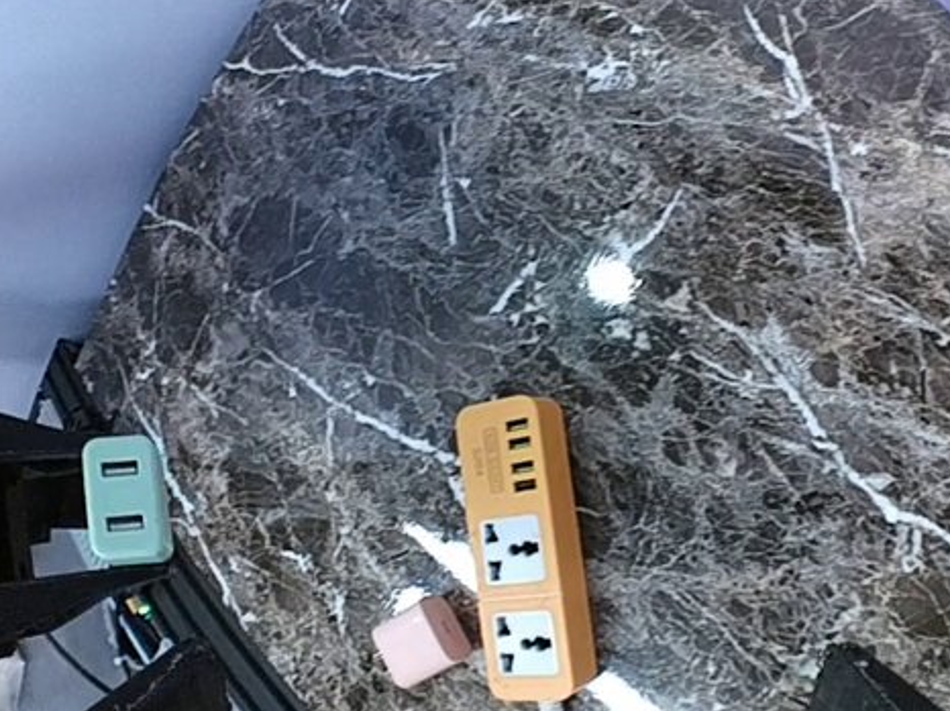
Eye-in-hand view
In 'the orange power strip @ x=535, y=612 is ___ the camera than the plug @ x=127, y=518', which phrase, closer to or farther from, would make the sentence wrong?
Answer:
closer to
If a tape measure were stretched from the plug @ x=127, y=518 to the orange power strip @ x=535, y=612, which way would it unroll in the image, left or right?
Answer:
right
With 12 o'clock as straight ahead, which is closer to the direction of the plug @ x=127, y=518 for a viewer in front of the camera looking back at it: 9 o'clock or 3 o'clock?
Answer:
3 o'clock
